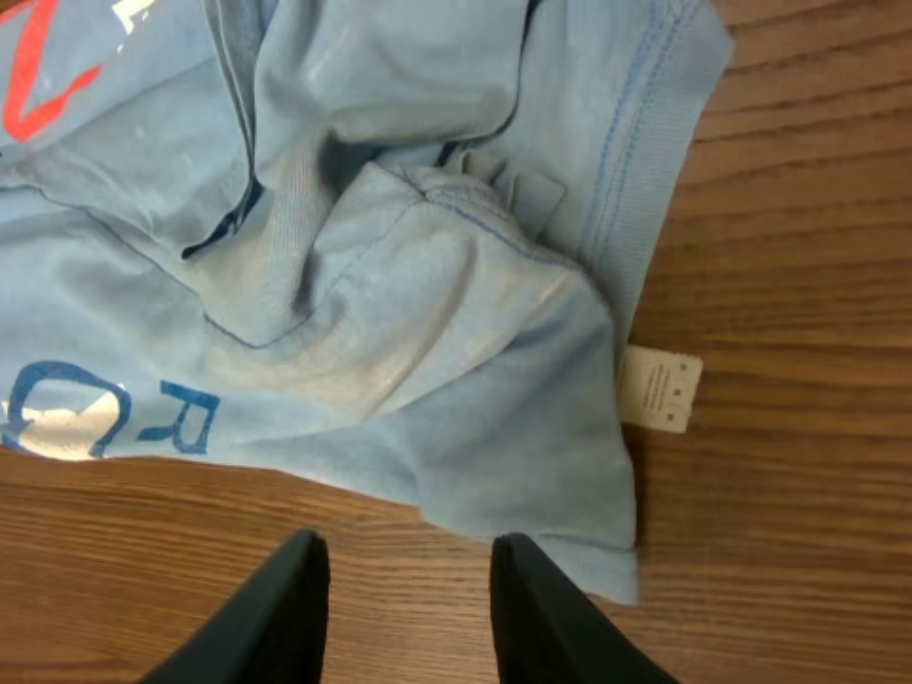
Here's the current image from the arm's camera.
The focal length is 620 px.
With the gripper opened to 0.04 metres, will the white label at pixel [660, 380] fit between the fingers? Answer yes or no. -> yes
